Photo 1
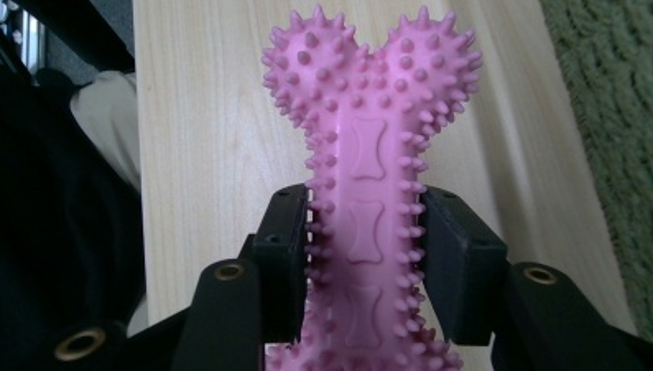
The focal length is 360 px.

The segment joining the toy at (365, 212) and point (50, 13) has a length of 50.1 centimetres.
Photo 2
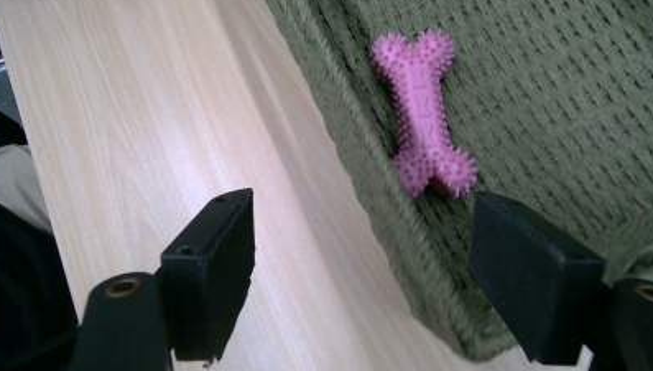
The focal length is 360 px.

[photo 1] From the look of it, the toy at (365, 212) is 7.5 centimetres from the camera.
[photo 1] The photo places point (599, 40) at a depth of 14.5 centimetres.
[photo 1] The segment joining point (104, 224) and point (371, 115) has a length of 29.6 centimetres.
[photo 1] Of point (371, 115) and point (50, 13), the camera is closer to point (371, 115).
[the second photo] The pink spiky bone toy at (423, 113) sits 23.0 centimetres from the camera.
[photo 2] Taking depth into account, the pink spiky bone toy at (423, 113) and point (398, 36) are 5.7 centimetres apart.
